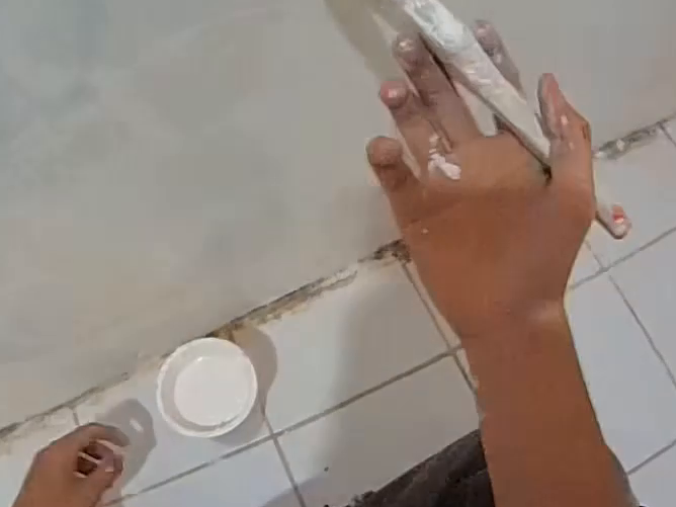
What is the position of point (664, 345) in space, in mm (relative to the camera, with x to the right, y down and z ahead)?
(357, 94, 602)

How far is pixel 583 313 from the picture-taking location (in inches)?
25.23

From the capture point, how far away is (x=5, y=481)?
61.0 cm

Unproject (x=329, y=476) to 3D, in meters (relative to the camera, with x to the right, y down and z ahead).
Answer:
(-0.006, 0.221, 0.592)

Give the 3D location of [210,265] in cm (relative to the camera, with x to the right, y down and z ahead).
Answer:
(-11.4, 1.1, 55.4)

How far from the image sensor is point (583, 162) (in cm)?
27.1

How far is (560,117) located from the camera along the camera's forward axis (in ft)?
0.87

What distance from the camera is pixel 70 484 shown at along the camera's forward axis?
0.46 metres

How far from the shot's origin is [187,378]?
1.765ft

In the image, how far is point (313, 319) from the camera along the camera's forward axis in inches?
26.05

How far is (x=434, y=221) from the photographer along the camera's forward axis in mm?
313

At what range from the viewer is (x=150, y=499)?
1.943ft
